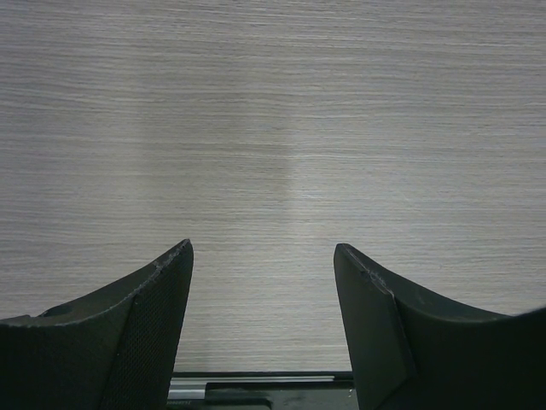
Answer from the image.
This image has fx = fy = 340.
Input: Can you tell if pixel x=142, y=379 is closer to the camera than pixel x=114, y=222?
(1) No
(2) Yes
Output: (2) Yes
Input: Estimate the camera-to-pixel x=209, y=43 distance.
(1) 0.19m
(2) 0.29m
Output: (2) 0.29m
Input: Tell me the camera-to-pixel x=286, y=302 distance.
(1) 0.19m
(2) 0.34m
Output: (2) 0.34m
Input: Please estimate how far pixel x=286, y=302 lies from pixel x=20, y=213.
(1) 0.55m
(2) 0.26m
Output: (2) 0.26m
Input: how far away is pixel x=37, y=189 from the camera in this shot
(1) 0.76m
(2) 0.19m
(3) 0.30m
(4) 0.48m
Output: (3) 0.30m
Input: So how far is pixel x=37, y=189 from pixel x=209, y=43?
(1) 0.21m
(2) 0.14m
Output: (1) 0.21m
